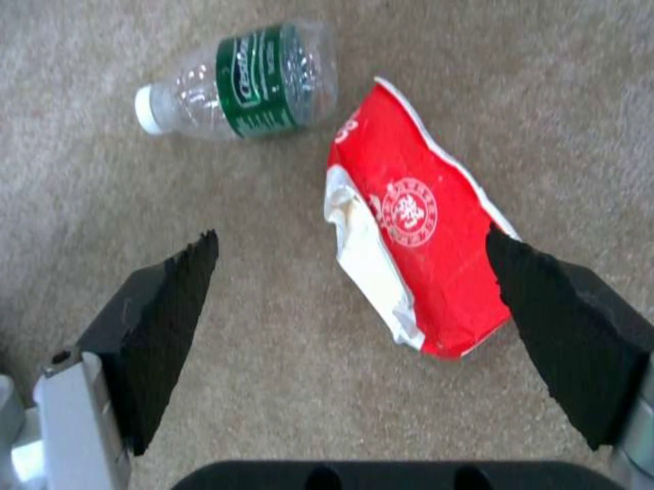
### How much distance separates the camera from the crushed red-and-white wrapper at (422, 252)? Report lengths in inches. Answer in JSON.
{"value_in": 9.2}

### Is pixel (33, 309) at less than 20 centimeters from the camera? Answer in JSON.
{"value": false}

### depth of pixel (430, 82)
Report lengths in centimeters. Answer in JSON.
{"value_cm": 27.6}

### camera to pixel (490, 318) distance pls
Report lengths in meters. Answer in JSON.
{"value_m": 0.214}

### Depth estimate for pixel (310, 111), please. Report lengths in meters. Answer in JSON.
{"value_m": 0.266}

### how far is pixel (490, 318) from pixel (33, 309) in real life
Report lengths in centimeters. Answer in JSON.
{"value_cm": 42.9}

